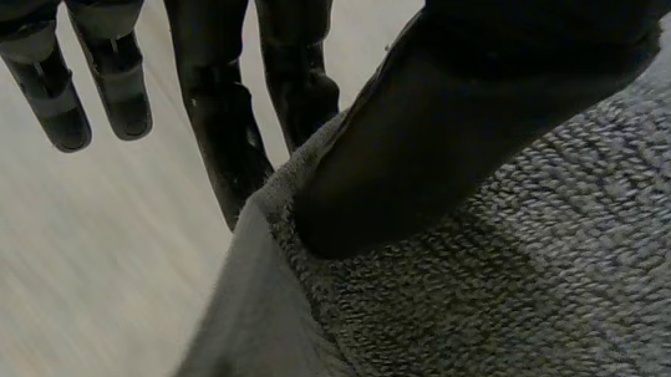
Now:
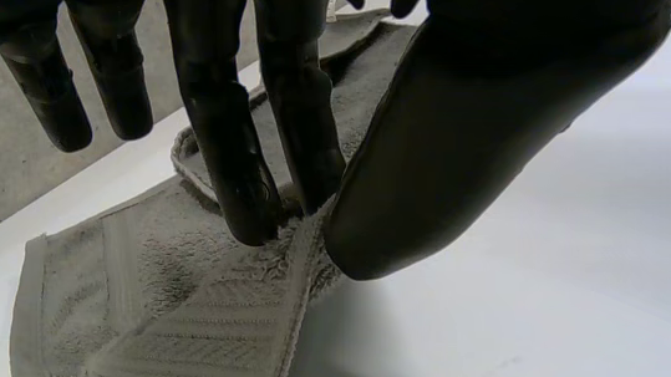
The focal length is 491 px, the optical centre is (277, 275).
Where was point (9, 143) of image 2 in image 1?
[180, 336]
